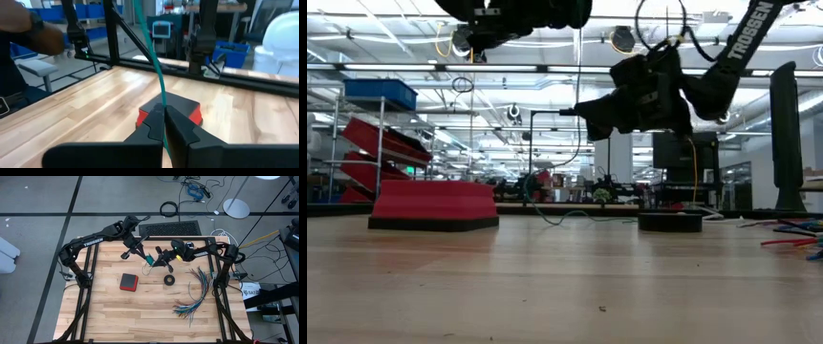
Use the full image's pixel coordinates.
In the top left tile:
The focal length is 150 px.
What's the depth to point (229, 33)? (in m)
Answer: 2.34
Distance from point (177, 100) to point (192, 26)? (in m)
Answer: 2.21
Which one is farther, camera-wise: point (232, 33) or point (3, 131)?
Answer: point (232, 33)
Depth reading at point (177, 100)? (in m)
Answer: 0.33
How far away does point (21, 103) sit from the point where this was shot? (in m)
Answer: 0.41
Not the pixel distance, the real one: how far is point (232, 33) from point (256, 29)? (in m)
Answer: 1.46
